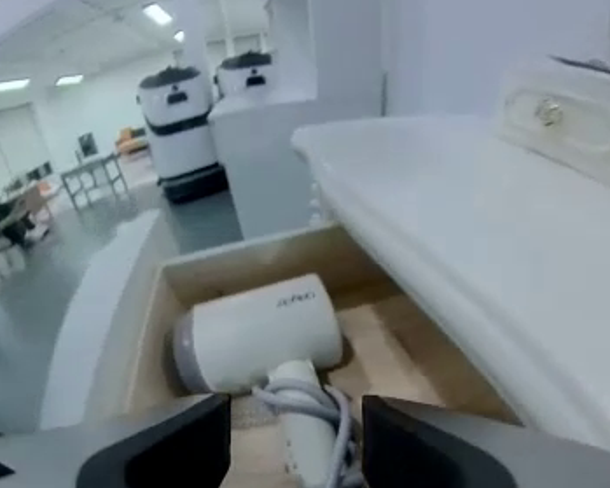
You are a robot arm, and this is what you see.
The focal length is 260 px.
Q: Say how far pixel [373, 425] is from the hair dryer seen at [256, 333]. Give it in cm. Number only.
A: 11.0
Q: Is the camera more than 9 cm away from the hair dryer seen at [256, 333]?
A: Yes.
Q: Estimate the real-world distance between pixel [221, 88] and pixel [266, 83]. Give it in cm. Number only.
A: 37.4
